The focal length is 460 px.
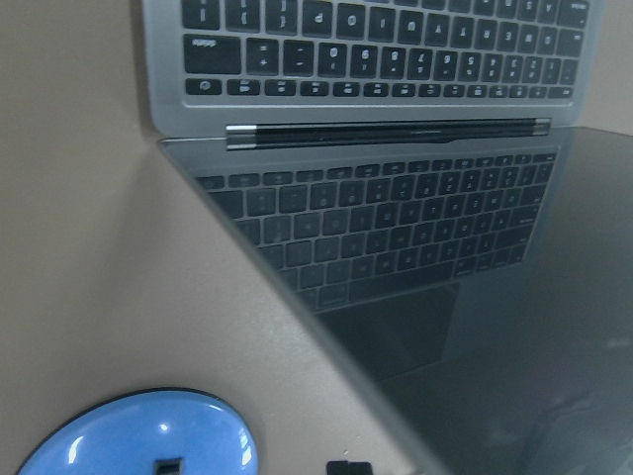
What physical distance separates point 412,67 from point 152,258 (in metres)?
0.176

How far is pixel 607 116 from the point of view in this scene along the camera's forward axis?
0.372 meters

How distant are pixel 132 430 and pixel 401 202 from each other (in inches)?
7.66

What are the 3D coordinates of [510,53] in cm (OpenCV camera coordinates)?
(12.3, -11.8, 29.2)

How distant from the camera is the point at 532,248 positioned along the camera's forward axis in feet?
0.487

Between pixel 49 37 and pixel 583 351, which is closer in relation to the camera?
pixel 583 351

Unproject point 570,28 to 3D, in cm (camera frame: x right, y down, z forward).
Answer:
(17.2, -14.4, 31.1)

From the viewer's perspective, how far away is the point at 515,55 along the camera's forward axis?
0.960ft

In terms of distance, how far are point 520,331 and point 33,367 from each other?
22.0 centimetres

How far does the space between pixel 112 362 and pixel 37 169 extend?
105 mm

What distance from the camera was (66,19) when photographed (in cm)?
18.6

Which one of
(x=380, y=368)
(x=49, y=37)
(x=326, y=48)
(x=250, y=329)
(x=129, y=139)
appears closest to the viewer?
(x=380, y=368)

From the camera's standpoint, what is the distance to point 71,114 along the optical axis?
197mm

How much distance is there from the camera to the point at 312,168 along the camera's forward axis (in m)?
0.193

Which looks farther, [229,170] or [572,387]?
[229,170]

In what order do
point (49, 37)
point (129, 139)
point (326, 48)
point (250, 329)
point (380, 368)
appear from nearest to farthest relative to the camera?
point (380, 368) < point (49, 37) < point (129, 139) < point (326, 48) < point (250, 329)

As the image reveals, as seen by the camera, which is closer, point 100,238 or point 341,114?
point 100,238

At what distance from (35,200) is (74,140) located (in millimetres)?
32

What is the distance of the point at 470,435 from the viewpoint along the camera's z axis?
3.42 inches

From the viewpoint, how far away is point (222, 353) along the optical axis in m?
0.271

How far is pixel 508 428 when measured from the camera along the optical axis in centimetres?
9.0

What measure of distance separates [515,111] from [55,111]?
0.889 ft

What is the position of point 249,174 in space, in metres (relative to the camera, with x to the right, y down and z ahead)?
(-0.027, -0.027, 0.187)
